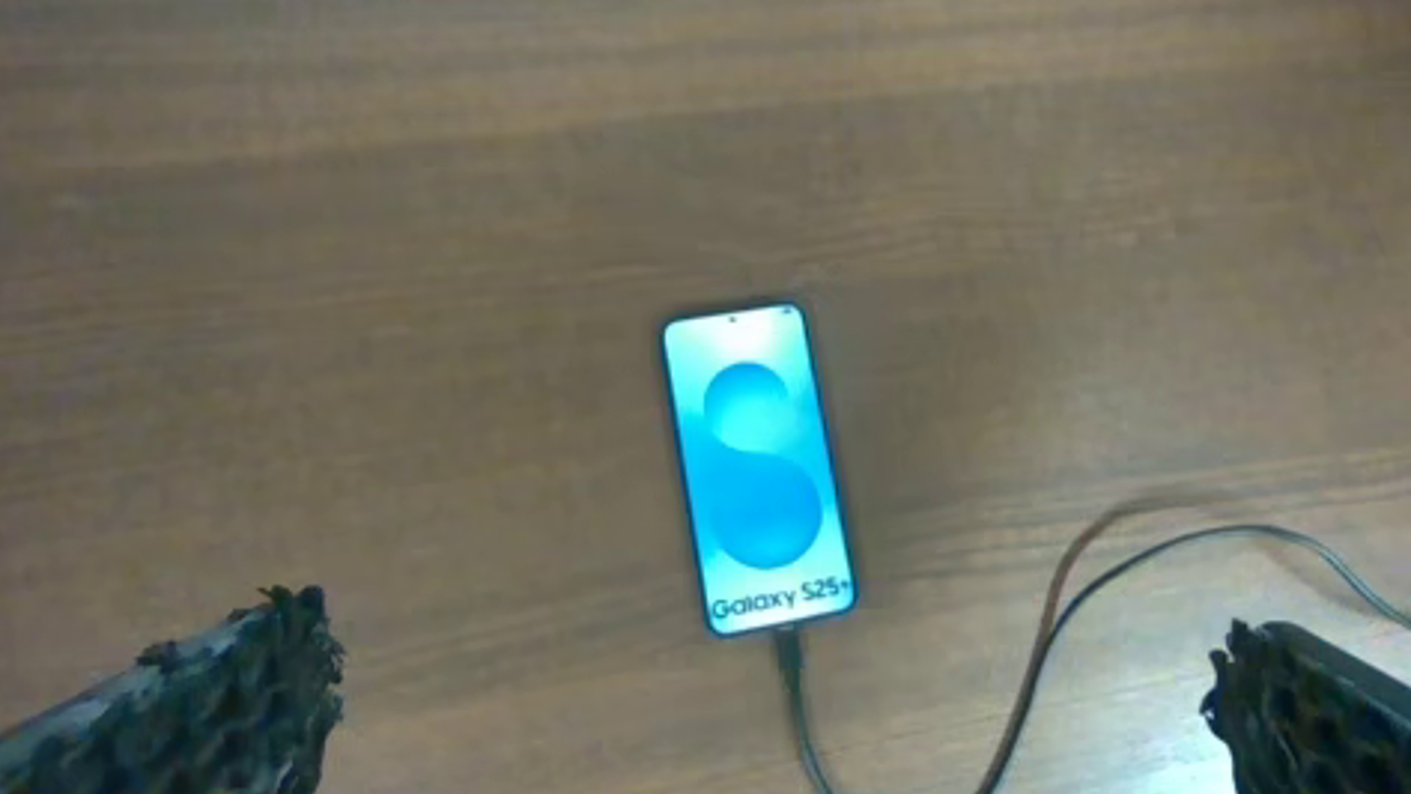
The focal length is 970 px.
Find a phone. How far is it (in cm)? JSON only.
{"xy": [738, 353], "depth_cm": 49.7}
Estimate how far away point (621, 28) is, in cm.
53.6
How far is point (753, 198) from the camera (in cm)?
52.7
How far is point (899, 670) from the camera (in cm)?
48.4
